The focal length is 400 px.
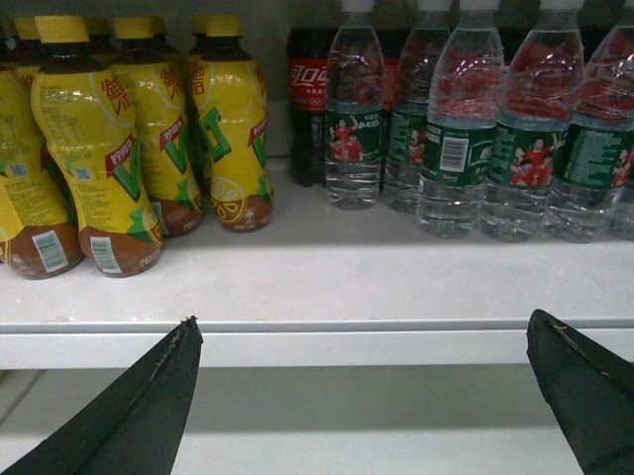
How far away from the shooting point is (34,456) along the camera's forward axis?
0.060m

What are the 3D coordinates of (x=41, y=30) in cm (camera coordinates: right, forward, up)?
(-19.2, 26.7, 14.7)

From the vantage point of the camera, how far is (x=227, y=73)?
0.340 meters

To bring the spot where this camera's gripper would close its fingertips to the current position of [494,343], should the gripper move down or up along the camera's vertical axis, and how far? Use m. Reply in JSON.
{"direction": "down", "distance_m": 0.052}

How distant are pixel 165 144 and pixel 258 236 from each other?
0.409 feet

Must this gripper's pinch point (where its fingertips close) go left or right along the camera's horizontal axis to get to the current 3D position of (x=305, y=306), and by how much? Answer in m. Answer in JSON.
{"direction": "left", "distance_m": 0.025}

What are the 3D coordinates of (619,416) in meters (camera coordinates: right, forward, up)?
(0.055, 0.074, -0.032)

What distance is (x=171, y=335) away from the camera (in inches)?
3.52

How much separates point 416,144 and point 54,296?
366mm

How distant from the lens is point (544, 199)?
1.250 feet

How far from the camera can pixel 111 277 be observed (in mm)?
354

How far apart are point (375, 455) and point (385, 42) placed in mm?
469

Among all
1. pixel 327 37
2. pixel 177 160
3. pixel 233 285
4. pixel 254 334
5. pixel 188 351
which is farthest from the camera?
pixel 327 37

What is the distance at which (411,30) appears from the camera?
1.282 feet

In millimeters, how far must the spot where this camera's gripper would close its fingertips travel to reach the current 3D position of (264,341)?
216

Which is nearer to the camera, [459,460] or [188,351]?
[188,351]

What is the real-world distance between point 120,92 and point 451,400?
0.517 meters

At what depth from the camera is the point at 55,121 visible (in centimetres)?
27.7

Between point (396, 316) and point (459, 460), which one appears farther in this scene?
point (459, 460)

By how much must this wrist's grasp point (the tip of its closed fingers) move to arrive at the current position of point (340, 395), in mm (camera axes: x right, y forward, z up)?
(11, 445, -180)

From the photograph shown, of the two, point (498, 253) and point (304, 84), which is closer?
point (498, 253)

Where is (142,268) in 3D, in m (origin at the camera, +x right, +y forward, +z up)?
(-0.164, 0.356, -0.019)

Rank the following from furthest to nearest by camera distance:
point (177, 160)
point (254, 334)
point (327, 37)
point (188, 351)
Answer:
point (327, 37)
point (177, 160)
point (254, 334)
point (188, 351)

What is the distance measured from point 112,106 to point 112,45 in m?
0.126

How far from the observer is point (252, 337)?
30.2 cm

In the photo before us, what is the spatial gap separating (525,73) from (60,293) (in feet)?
1.424

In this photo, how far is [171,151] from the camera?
0.374m
